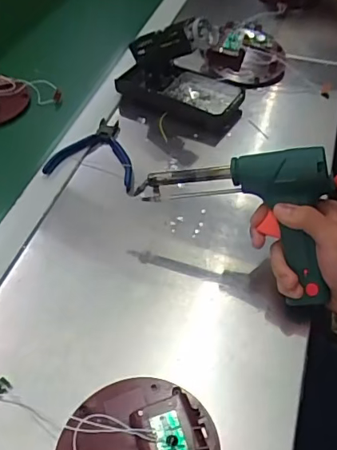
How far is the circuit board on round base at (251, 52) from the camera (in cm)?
70.6
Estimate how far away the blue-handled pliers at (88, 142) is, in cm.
60.4
